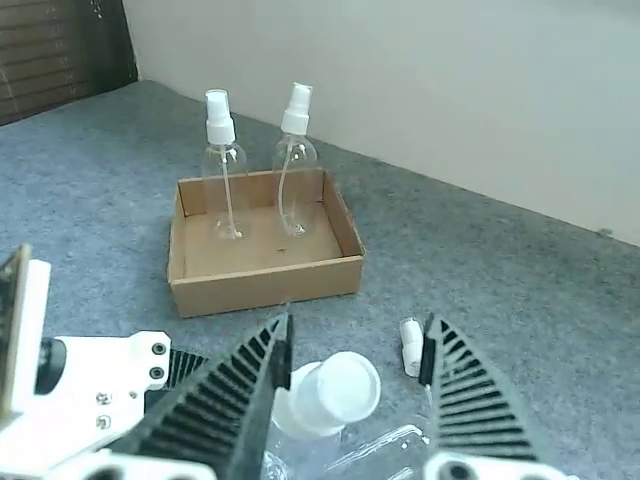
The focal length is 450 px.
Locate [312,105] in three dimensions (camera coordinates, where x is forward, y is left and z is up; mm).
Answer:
(588, 24, 177)

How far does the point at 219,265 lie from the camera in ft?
1.354

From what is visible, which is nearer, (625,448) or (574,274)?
(625,448)

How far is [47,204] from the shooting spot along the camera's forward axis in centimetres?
48.1

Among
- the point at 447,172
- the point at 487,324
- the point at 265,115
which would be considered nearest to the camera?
the point at 487,324

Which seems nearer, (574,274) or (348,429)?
(348,429)

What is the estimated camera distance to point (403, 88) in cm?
50.6

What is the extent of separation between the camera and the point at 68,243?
434 mm

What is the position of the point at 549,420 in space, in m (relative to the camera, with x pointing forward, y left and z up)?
(0.308, -0.149, -0.122)

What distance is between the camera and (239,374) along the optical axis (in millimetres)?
101

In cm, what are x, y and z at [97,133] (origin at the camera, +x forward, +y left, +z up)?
(60.6, 31.3, 14.4)

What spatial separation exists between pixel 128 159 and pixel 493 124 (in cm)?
42.9

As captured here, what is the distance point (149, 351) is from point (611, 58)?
0.425 metres

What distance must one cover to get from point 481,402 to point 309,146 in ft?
1.118

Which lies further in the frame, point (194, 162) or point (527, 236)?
point (194, 162)

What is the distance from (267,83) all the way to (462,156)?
28.1cm

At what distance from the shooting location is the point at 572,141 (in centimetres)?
43.9

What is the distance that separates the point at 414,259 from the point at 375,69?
230mm

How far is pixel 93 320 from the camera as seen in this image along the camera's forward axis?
14.29 inches

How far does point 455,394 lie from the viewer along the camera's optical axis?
9.2cm

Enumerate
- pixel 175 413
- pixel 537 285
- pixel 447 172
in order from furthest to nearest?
pixel 447 172 > pixel 537 285 > pixel 175 413

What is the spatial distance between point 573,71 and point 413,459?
35.7cm

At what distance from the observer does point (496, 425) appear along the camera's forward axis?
3.29 inches
